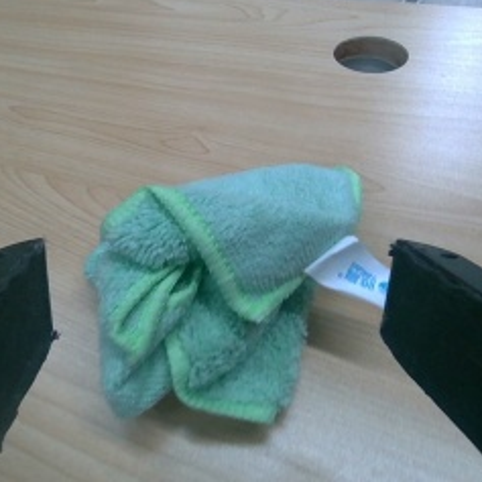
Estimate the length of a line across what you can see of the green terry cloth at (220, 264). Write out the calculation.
Physical size ~ 8.5 cm
Endpoints: (214, 411), (225, 176)
Size in pixels = sqrt((225 - 214)**2 + (411 - 176)**2) = 235 px
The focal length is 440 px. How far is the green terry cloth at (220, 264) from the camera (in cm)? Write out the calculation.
Distance from the camera = focal length * physical size / size in pixels = 440 * 8.5 / 235 = 15.9 cm
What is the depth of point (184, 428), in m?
0.168
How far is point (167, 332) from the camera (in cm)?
15.1
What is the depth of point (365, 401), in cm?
16.6
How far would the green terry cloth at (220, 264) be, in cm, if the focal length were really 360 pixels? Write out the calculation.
Distance from the camera = focal length * physical size / size in pixels = 360 * 8.5 / 235 = 13.0 cm
